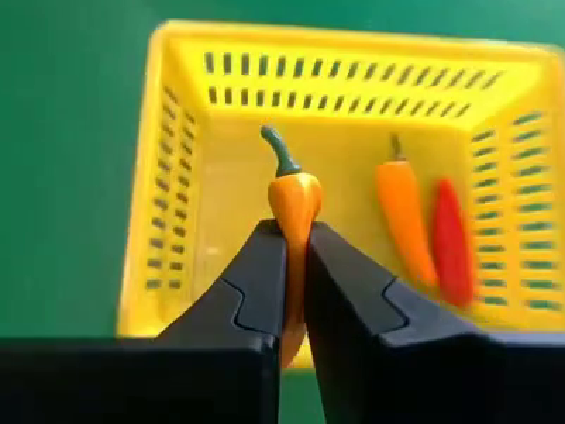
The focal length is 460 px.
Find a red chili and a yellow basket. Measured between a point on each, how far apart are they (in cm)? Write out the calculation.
Red chili: at (451, 241), depth ≈ 19.1 cm
Yellow basket: at (357, 85), depth ≈ 18.5 cm
Gap in the image plane ≈ 7.6 cm
Depth gap = 19.1 - 18.5 = 0.6 cm
Distance = √(gap in the image plane² + depth gap²) = √(7.6² + 0.6²) = 7.6 cm
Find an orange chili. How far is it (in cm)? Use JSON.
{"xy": [406, 219], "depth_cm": 19.3}
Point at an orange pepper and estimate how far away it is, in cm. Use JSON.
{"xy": [292, 206], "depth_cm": 9.8}
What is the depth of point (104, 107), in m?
0.215
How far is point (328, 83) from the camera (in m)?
0.186
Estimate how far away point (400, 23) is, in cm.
23.4
